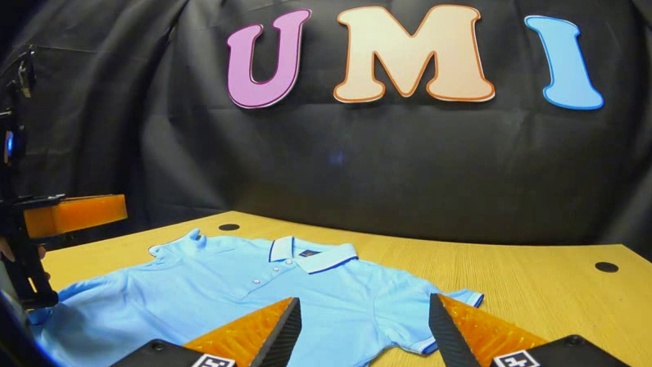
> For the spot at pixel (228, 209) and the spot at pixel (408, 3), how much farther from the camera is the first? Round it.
12 inches
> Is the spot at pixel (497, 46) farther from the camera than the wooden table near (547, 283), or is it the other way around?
The spot at pixel (497, 46)
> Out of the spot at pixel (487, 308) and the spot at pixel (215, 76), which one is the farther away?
The spot at pixel (215, 76)
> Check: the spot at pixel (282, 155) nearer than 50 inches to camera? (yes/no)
Yes
